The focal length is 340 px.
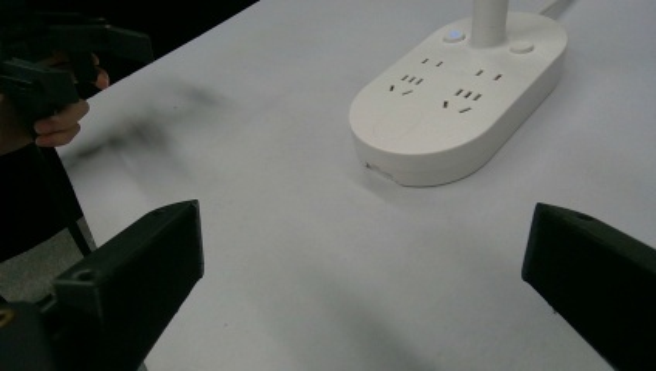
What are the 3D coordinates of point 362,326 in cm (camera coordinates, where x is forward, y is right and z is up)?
(16.6, 1.8, -7.0)

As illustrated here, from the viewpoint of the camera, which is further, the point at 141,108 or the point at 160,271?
the point at 141,108

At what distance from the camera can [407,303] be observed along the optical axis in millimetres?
167

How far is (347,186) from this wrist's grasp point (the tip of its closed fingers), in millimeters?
121

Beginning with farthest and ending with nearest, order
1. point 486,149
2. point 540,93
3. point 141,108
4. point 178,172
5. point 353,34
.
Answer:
point 141,108 > point 353,34 > point 178,172 > point 540,93 > point 486,149

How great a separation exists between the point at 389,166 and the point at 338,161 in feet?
0.173

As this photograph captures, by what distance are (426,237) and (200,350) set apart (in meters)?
0.139

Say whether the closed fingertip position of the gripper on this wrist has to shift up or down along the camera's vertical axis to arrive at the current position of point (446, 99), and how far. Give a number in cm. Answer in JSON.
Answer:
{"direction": "up", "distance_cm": 6.2}

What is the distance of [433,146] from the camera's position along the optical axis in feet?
0.633

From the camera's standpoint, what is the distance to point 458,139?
19.1 centimetres

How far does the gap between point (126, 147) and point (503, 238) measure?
1.212 feet

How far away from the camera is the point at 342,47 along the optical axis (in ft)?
1.232

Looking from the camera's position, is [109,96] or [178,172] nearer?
[178,172]

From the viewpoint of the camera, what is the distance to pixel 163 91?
0.434 meters

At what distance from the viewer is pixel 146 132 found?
1.223 feet

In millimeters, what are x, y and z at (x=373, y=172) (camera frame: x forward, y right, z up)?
(234, 32, 9)

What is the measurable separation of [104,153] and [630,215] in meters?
0.445

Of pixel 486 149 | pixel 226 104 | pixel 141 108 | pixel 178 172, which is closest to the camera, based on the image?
pixel 486 149

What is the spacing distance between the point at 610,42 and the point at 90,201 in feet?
1.501

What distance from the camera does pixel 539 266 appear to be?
0.279 feet

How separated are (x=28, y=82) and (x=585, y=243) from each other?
12.41 inches

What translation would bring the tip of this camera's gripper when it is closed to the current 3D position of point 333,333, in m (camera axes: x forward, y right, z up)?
(0.056, -0.006, -0.068)

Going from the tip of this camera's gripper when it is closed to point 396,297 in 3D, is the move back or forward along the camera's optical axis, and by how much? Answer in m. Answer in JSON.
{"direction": "forward", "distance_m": 0.059}

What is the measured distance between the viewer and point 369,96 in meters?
0.242

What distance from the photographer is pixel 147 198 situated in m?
0.290

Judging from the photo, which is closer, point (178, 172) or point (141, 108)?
point (178, 172)

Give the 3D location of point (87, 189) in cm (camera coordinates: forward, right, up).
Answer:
(32.7, -23.5, -0.4)
